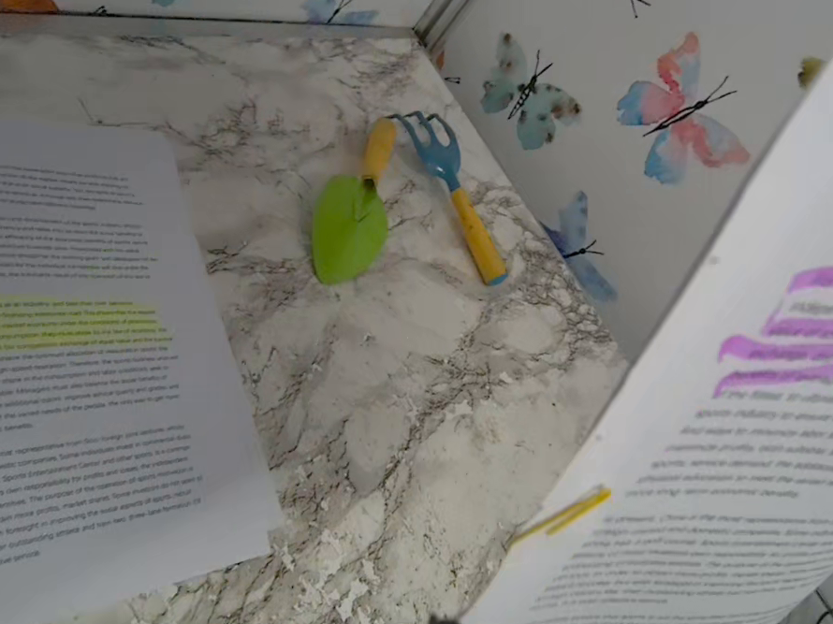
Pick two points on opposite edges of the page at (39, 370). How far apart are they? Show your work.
True size ≈ 29.5 cm
Edge pixels: (39, 123), (39, 623)
Apparent size = 623 − 123 = 500 px
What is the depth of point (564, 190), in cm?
83.1
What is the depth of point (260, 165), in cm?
54.2
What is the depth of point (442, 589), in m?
0.45
